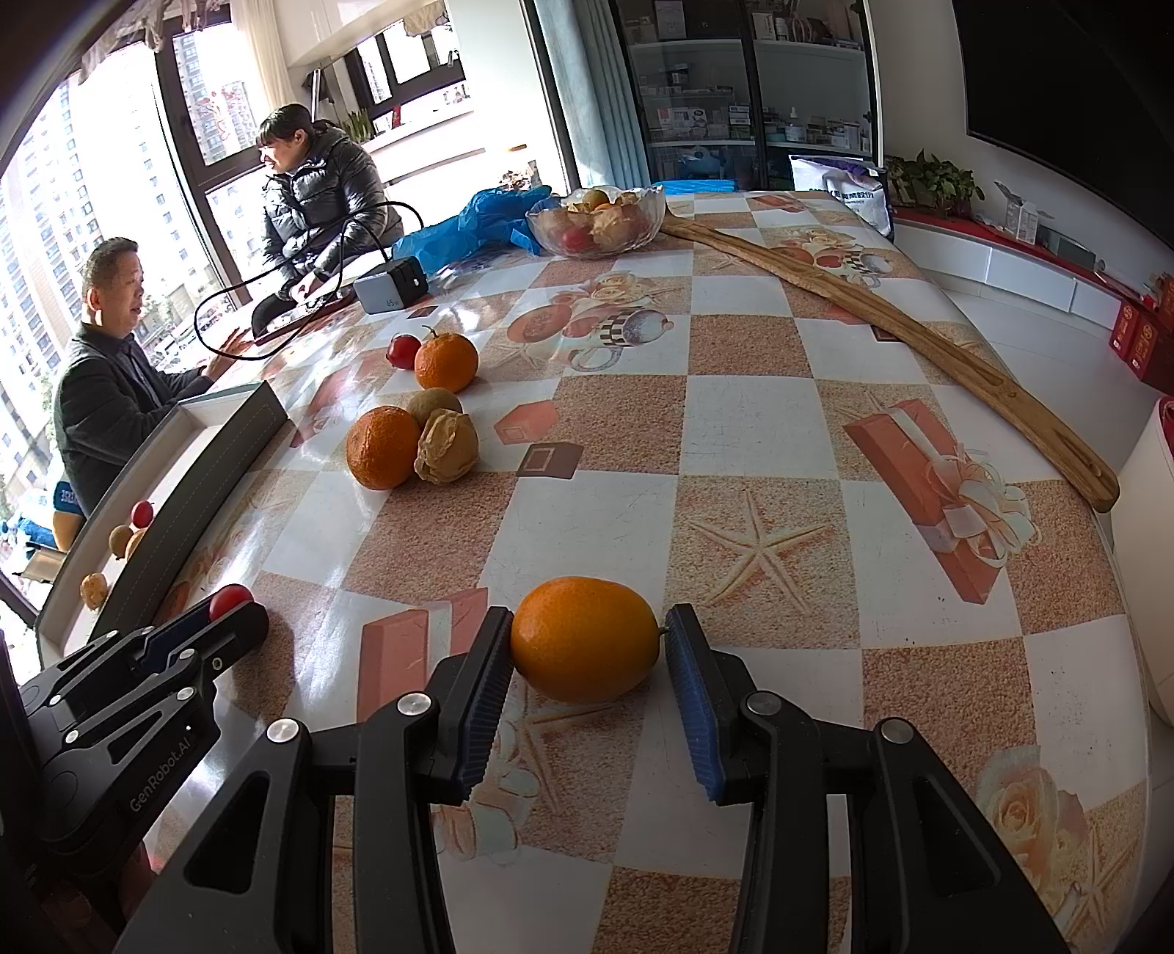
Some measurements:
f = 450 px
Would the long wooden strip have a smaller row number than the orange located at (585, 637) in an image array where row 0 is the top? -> yes
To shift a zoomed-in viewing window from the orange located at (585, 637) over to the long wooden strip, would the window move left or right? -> right
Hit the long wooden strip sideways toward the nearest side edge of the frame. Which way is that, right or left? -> right
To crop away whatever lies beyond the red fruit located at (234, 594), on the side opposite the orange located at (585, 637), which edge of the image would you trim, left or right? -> left
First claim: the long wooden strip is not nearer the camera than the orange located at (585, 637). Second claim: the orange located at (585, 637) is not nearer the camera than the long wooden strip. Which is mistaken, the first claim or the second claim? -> the second claim
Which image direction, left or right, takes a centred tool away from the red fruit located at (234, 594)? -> right
